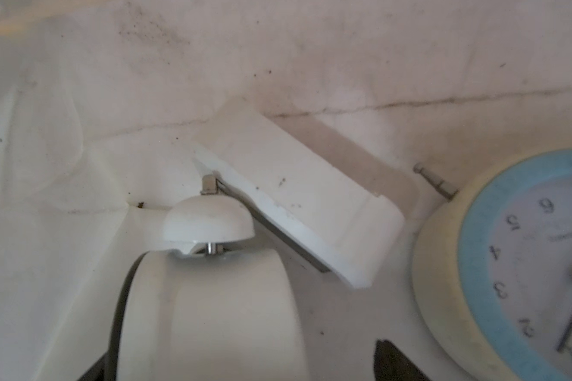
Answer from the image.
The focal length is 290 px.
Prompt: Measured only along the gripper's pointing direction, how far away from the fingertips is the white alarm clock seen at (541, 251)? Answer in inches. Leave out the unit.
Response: 0.6

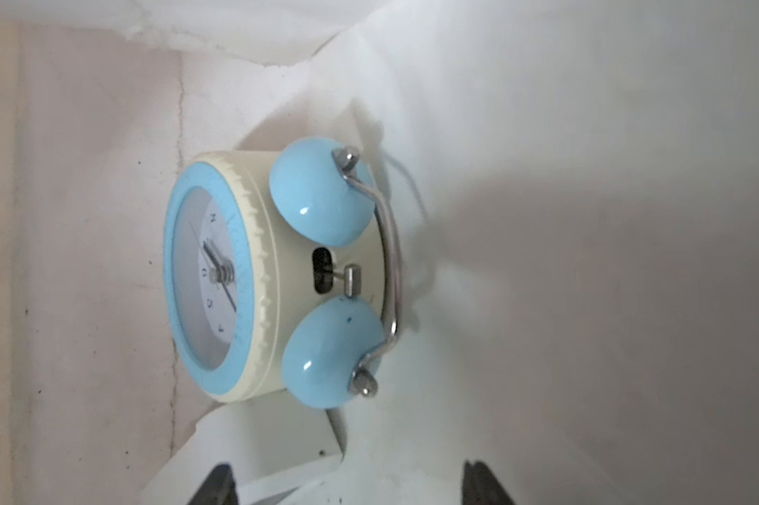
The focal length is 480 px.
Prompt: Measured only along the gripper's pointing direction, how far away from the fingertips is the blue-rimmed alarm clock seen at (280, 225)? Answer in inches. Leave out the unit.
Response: 2.6

